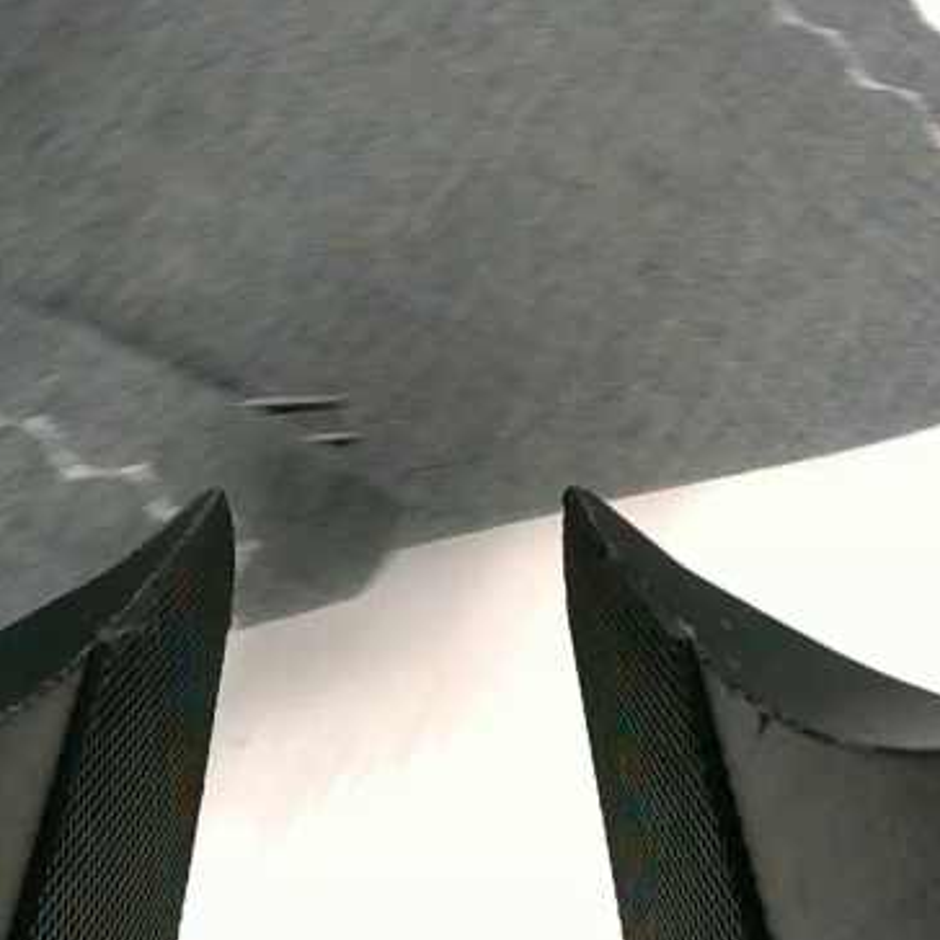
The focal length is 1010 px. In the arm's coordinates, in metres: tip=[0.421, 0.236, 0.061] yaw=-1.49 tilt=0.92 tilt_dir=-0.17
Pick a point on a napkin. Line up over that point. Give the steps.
Napkin: at (435, 130)
Where the gripper would land: (328, 481)
Gap right in the picture ≈ 0.023 m
Gap up in the picture ≈ 0.067 m
Picture right, in the arm's axes = (cos(yaw), sin(yaw)) = (cos(-1.49), sin(-1.49)) = (0.081, -0.997)
Picture up, in the arm's axes = (-sin(yaw), cos(yaw)) = (0.997, 0.081)
Move = gap right × picture right + gap up × picture up = 0.023 × (0.081, -0.997) + 0.067 × (0.997, 0.081) = (0.069, -0.018) m
New position = tip + move = (0.421, 0.236) + (0.069, -0.018) = (0.490, 0.218) m
Length of the move = √(0.069² + (-0.018)²) = 0.071 m
Lined up already (within 0.02 m)? 0.071 ≥ 0.02, so no
